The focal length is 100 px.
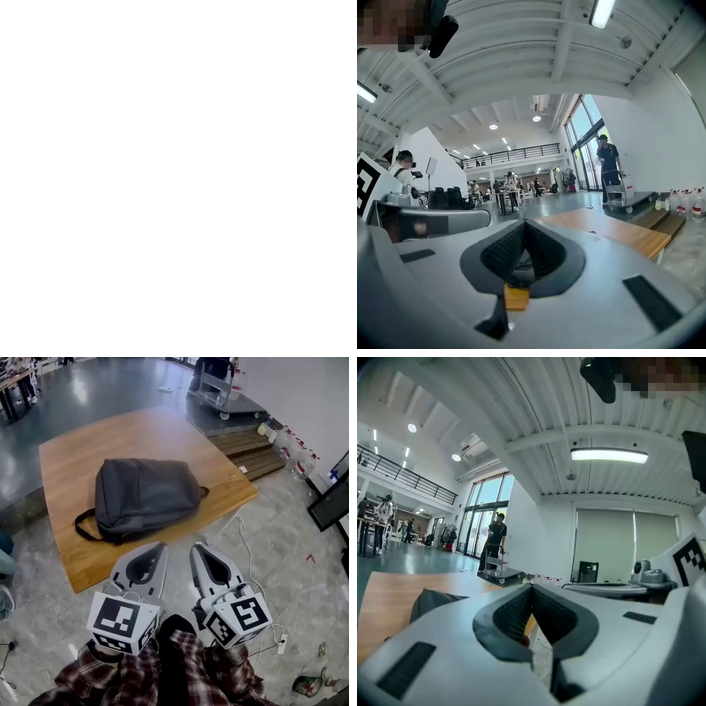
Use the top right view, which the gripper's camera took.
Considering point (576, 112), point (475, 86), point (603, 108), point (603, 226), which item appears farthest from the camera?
point (576, 112)

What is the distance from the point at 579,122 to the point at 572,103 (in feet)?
3.37

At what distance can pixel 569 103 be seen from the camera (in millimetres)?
4280

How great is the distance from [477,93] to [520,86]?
2.513 ft

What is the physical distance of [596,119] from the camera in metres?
3.46

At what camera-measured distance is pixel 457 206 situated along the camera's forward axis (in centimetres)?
278.3

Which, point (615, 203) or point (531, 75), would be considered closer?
point (531, 75)

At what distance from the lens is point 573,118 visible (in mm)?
5120

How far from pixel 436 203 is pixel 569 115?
23.760 feet

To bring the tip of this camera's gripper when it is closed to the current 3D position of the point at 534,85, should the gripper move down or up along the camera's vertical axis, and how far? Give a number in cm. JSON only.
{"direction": "up", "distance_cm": 158.1}

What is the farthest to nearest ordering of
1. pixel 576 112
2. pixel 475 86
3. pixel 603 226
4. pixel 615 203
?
pixel 576 112
pixel 615 203
pixel 475 86
pixel 603 226

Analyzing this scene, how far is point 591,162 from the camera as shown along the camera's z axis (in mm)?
4462

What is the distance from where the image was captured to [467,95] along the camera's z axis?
1.36 m

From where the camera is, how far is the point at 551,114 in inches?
232.46

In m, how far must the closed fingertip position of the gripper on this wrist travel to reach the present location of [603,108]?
4.03

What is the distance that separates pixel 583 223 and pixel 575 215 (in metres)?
0.24

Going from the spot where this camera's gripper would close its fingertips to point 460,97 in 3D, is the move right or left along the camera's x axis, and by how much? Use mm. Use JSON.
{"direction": "left", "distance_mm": 1270}

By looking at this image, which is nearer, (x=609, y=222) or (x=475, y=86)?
(x=609, y=222)

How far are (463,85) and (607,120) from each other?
3.85m

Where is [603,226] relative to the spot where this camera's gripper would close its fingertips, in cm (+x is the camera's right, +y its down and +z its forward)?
(54.1, 33.5, 52.3)

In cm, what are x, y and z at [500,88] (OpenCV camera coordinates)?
(-52.0, -146.9, 140.2)

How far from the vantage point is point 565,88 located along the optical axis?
4.794ft

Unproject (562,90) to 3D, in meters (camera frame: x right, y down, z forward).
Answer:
(0.565, -1.502, 1.513)

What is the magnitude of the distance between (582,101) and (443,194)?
21.560 ft

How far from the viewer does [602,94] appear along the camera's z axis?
1.56 m

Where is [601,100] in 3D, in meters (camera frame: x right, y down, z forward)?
(2.292, -2.363, 2.528)

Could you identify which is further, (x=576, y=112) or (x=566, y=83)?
(x=576, y=112)
